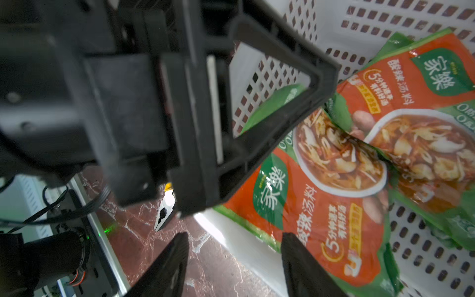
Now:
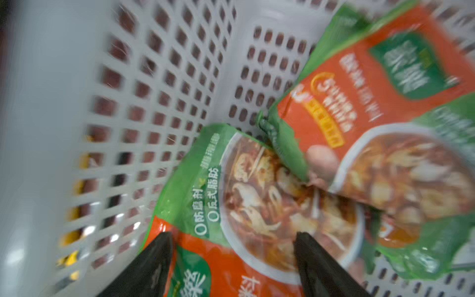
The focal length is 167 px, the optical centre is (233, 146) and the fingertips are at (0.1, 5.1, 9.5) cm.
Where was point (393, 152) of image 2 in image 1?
[418, 127]
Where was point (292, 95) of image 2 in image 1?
[349, 80]
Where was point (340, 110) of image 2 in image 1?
[381, 92]
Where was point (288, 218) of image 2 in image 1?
[334, 160]
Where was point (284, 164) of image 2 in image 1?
[332, 125]
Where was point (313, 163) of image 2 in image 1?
[356, 120]
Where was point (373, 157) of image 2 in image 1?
[401, 125]
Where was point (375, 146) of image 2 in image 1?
[404, 120]
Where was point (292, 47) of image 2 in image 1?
[353, 61]
